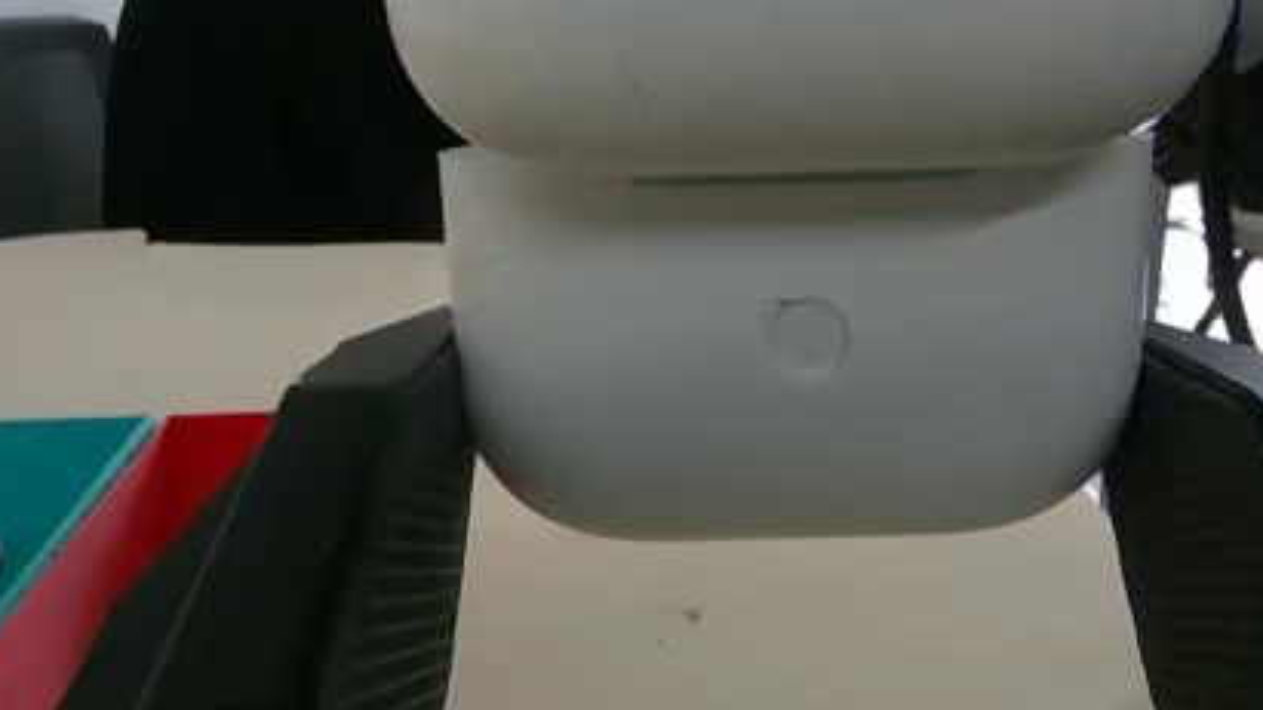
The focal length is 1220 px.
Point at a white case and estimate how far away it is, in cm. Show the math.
Position in the image: (803, 256)
Edge pixels: (443, 185), (1149, 166)
Size in pixels = √((1149 − 443)² + (185 − 166)²) = 706 px
Real size ≈ 4.9 cm
Depth = focal length × real size ÷ size in pixels = 1220 × 4.9 ÷ 706 = 8.5 cm
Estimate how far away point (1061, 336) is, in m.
0.082
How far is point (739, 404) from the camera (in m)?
0.084
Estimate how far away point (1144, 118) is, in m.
0.077
